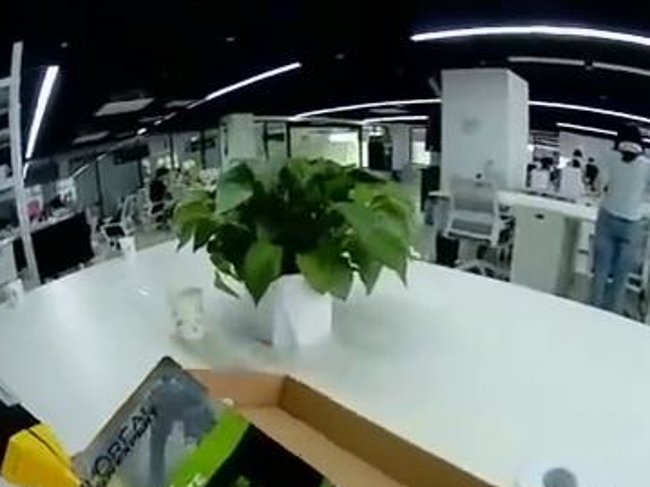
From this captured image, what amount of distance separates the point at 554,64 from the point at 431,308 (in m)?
5.313

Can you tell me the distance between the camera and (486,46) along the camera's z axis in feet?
14.171

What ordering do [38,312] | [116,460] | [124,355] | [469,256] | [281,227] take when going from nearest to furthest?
[116,460], [281,227], [124,355], [38,312], [469,256]

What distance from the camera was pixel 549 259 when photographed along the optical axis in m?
2.658

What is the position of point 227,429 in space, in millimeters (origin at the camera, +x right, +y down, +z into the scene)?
(-45, 81, 152)

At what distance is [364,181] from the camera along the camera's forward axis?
0.562 m

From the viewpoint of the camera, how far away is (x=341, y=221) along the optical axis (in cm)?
54.7

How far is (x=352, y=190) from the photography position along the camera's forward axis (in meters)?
0.555

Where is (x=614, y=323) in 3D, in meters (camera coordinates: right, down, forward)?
(0.617, 0.130, 0.637)

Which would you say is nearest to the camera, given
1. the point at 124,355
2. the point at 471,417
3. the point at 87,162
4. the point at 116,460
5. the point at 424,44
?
the point at 116,460

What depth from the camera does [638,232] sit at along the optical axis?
1.931 m

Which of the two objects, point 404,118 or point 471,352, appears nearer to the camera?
point 471,352

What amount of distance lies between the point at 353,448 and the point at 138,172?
6.500 meters

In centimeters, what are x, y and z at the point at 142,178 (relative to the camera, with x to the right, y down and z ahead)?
(-301.2, -123.9, 586.4)

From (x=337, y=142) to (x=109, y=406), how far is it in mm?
5914

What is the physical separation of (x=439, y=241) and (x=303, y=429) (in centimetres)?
344.0

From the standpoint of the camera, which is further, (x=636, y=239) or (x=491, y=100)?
(x=491, y=100)

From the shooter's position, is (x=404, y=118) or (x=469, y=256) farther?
(x=404, y=118)

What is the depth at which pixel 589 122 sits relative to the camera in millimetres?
5039

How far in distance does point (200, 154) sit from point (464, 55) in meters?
4.455

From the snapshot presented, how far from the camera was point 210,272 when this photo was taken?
3.551ft

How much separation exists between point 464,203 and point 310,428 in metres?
3.076

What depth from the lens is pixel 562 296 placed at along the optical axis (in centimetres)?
277.8
